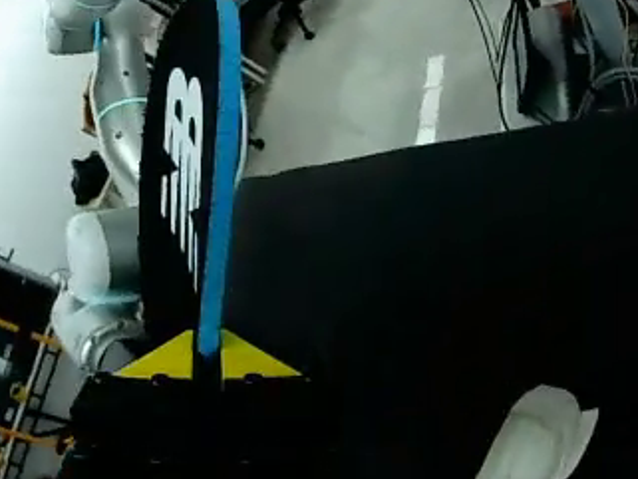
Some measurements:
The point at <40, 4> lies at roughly 91 in from the camera.
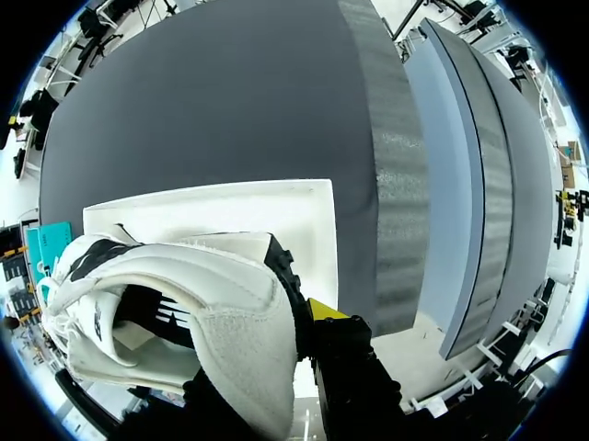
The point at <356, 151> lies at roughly 12 in from the camera.
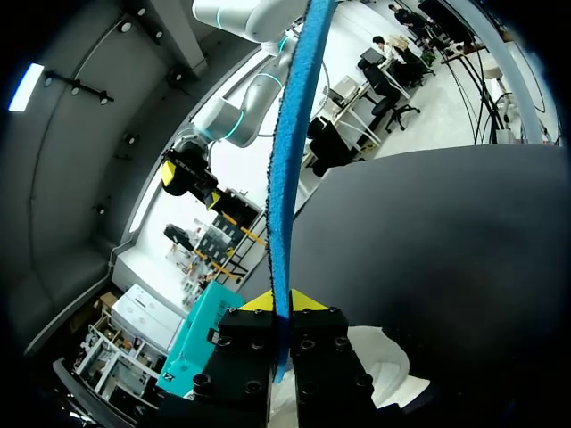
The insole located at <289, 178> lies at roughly 2 in from the camera.
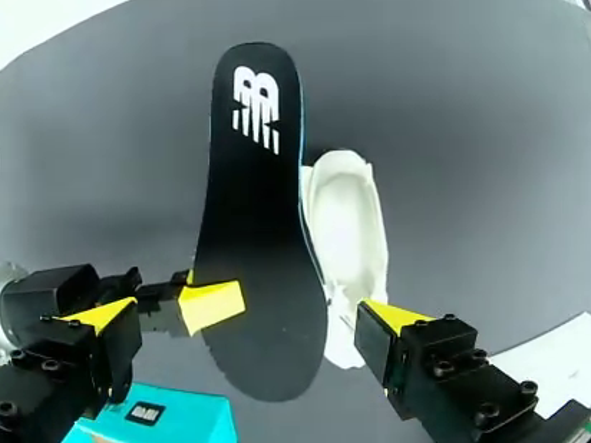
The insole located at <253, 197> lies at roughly 7 in from the camera.
